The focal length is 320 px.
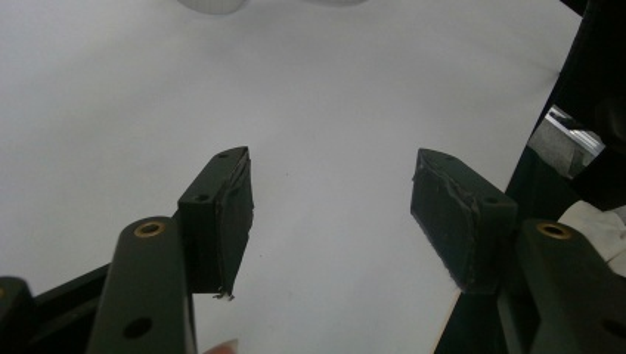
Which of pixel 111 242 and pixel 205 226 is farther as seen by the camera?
pixel 111 242

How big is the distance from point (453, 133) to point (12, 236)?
305 mm

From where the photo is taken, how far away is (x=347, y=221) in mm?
211

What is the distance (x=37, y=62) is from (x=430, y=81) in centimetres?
30.0

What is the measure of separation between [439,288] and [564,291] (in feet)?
0.549

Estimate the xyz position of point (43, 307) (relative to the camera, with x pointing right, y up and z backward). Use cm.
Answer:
(-5.2, -2.5, -6.1)

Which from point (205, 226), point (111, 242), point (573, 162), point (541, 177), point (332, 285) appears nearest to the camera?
point (205, 226)

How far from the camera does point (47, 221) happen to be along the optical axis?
0.525ft

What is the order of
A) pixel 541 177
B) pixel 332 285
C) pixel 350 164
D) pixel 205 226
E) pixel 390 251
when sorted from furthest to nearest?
pixel 541 177, pixel 350 164, pixel 390 251, pixel 332 285, pixel 205 226

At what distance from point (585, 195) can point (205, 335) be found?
53.8cm

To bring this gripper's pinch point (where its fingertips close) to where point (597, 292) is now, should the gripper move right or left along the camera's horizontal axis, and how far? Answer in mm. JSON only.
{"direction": "right", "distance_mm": 46}

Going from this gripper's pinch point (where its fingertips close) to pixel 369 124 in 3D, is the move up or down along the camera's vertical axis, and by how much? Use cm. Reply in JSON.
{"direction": "up", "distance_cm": 3.7}

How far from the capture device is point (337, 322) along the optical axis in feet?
0.596

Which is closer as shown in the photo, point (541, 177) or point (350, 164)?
point (350, 164)

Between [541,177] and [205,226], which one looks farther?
[541,177]

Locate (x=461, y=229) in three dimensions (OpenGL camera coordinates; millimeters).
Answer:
(39, -14, -85)

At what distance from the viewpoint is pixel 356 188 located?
0.738ft

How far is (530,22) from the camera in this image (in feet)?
1.389

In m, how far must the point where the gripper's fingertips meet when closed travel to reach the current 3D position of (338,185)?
0.115

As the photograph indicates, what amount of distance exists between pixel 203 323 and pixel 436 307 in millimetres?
142

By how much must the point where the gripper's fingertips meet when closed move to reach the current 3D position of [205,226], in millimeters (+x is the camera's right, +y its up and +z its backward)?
(-30, -17, 31)

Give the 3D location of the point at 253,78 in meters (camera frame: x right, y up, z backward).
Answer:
(-0.045, 0.074, -0.239)

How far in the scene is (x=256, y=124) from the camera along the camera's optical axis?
0.222 meters

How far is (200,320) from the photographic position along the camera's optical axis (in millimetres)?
161

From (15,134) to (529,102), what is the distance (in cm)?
43.0

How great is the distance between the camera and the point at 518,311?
0.070 metres

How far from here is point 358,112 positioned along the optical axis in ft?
0.841
